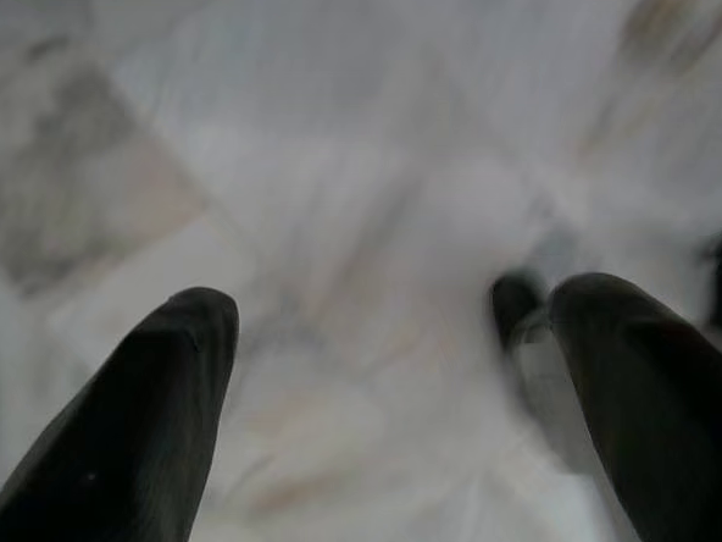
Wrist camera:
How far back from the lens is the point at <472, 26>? about 587 mm
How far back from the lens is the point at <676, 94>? about 568 mm
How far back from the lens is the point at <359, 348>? about 638 mm
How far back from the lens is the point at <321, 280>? about 636 mm
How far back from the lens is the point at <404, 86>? about 604 mm
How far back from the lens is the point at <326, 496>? about 658 mm
